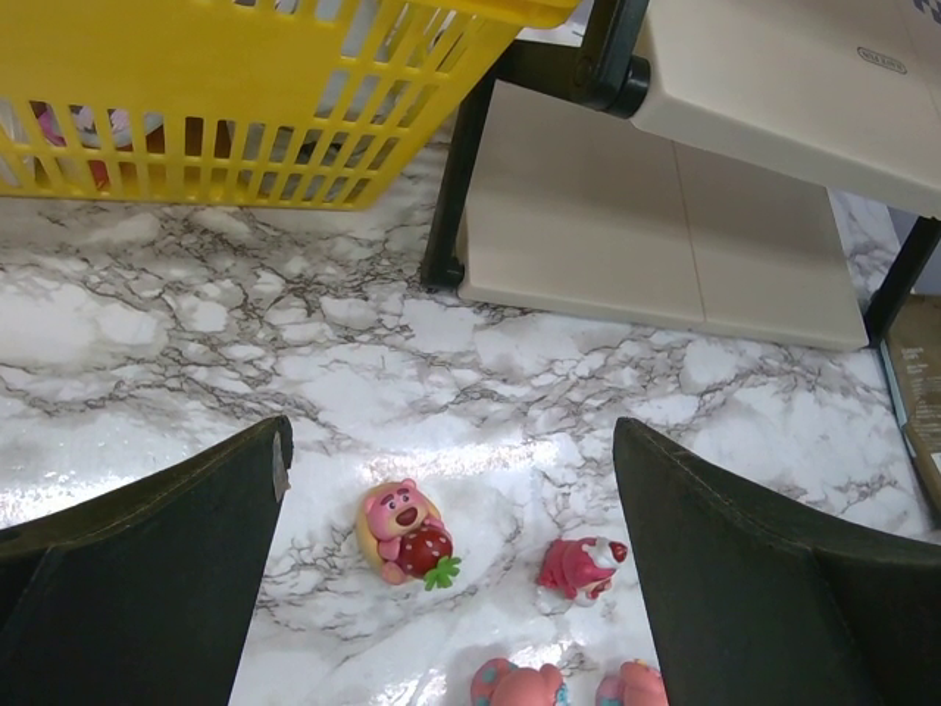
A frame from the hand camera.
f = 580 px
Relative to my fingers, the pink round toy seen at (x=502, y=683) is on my right.
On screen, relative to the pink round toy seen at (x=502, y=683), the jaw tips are higher.
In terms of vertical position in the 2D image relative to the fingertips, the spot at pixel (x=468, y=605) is further down.
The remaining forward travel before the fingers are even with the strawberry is 1.8 in.
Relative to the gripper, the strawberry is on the left.
